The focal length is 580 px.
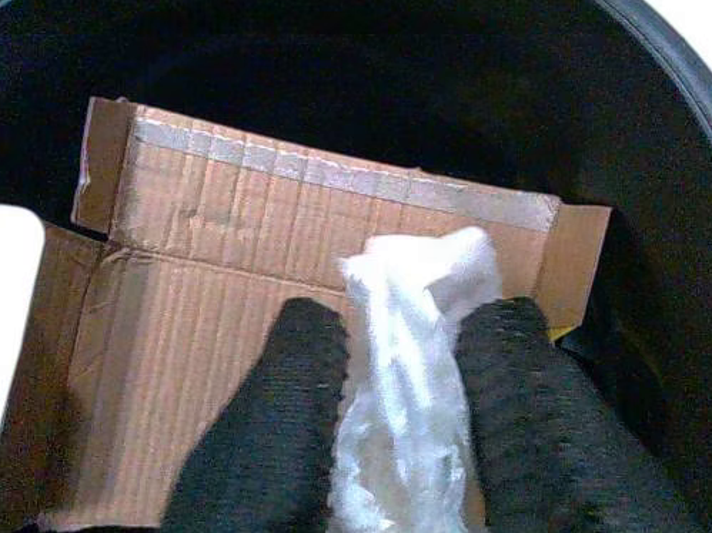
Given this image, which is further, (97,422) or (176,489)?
(97,422)

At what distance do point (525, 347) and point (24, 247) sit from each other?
151mm

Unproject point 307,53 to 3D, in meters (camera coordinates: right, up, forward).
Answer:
(-0.022, 0.099, 0.271)

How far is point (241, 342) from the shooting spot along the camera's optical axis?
231 millimetres

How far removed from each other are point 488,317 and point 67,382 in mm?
185

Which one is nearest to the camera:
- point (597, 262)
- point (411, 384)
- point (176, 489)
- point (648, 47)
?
point (176, 489)

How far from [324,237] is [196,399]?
8.2 centimetres

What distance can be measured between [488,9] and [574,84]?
0.042m

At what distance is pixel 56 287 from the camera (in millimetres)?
188

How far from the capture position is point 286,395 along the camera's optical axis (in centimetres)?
7.0

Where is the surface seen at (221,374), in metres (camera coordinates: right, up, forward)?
(-0.053, -0.043, 0.228)

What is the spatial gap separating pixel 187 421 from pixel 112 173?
9.8 cm

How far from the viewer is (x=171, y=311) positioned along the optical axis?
0.227 m

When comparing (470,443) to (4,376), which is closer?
(470,443)

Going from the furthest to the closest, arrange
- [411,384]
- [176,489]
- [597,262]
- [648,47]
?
[597,262]
[648,47]
[411,384]
[176,489]

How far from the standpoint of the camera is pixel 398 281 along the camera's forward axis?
93 mm

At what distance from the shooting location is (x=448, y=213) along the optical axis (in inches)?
9.38

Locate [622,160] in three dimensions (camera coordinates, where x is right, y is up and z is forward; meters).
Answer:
(0.089, 0.035, 0.191)

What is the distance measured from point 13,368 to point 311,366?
13.0cm

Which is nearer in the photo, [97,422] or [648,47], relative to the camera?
[648,47]

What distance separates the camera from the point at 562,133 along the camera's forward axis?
22.5 cm

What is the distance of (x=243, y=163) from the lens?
22.9cm

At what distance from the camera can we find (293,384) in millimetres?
72
